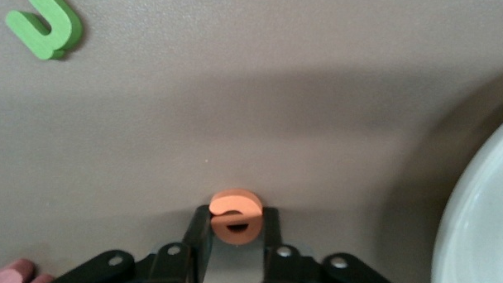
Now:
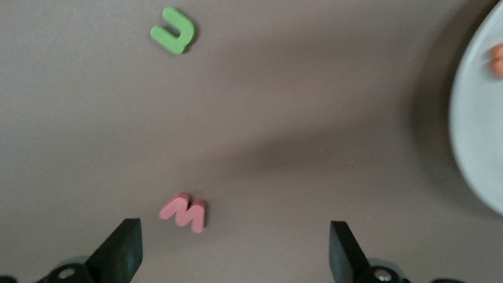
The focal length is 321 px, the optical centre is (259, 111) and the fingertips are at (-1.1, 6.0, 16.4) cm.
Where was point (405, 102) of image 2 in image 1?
[372, 208]
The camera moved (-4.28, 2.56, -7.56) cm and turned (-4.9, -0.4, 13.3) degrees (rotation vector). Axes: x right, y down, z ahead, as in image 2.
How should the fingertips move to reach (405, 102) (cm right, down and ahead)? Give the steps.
In image 1: (372, 208)
Lens distortion: small
With the camera's turn undone = (372, 208) rotated by (4.9, 0.4, -13.3) degrees = (388, 151)
Shift in y = 151 − 102 = 49 px
Pixels from centre = 151 − 111 = 40 px
Depth = (focal length × move down − pixels from centre × move ahead) ÷ shift = (321 × 2.56 − 40 × (-7.56)) ÷ 49 = (821.76 − (-302.4)) ÷ 49 = 1124.16 ÷ 49 = 22.9 cm
Right of the camera = (x − centre x) × depth ÷ focal length = (405 − 259) × 22.9 ÷ 321 = 10.4 cm
Down from the camera = (y − centre y) × depth ÷ focal length = (102 − 111) × 22.9 ÷ 321 = -0.6 cm
From the fingertips = (right, down, depth) − fingertips = (10.4, -0.6, 22.9) − (-1.1, 6.0, 16.4) = (11.5, -6.6, 6.5) cm
Between the fingers? no
